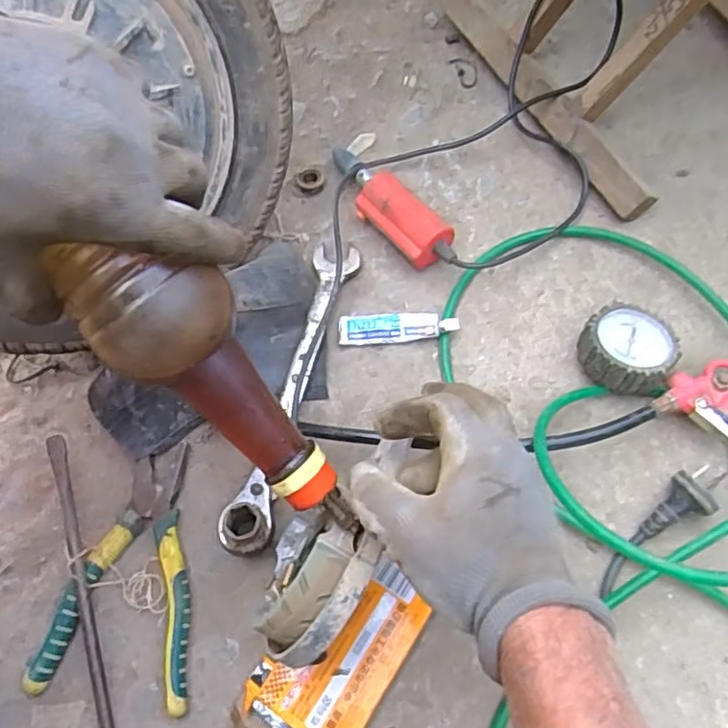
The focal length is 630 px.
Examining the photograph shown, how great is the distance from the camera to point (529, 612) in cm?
26.4

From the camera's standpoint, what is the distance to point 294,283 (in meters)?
0.53

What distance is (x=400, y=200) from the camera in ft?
1.79

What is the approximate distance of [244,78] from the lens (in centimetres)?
46.2

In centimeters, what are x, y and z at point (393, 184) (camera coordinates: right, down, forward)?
(2.6, -15.7, 55.0)

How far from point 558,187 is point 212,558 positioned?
0.45m

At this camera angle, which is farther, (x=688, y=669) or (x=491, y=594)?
(x=688, y=669)

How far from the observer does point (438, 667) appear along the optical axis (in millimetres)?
441

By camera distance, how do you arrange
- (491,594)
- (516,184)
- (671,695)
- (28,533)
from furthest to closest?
1. (516,184)
2. (28,533)
3. (671,695)
4. (491,594)

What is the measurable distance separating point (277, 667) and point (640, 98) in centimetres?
62.7

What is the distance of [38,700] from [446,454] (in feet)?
1.14

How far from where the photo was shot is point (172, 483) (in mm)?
479

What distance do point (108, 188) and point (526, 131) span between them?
0.48m

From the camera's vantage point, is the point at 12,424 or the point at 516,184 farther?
the point at 516,184

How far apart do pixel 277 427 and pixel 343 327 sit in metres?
0.21

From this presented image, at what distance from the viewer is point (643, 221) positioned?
1.911ft

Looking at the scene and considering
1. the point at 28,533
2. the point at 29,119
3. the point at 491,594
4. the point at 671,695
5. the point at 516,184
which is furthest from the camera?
the point at 516,184

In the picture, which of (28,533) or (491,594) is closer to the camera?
(491,594)

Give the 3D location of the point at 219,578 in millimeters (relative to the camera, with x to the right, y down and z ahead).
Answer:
(-108, 160, 466)

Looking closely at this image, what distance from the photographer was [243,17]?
44.0 centimetres

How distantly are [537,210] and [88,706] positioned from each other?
1.781 feet

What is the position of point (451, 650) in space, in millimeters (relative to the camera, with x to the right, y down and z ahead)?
(63, 204, 445)

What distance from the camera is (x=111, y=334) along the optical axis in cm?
29.2
